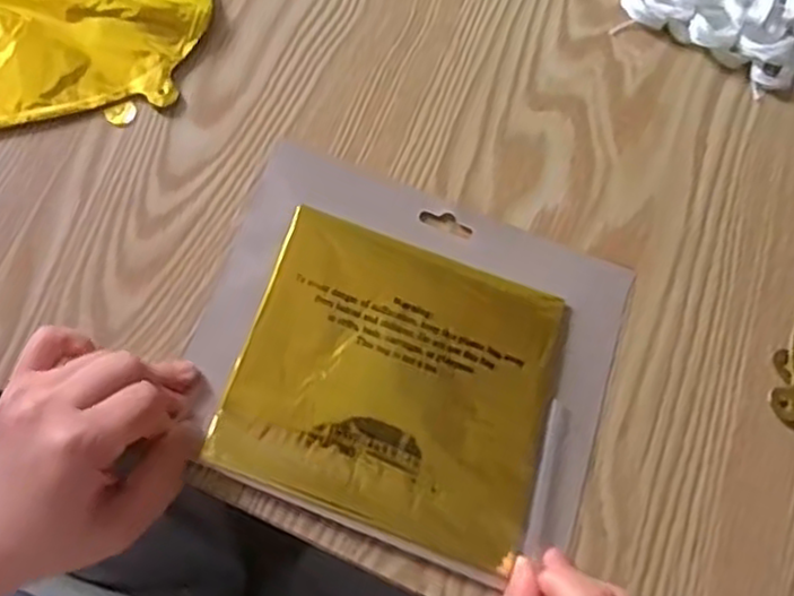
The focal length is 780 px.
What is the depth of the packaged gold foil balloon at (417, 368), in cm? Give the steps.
Opposite edges: (203, 308), (592, 454)
Physical size ~ 20.0 cm
Size in pixels = sqrt((592 - 203)**2 + (454 - 308)**2) = 415 px
Distance = focal length * physical size / size in pixels = 780 * 20.0 / 415 = 37.6 cm
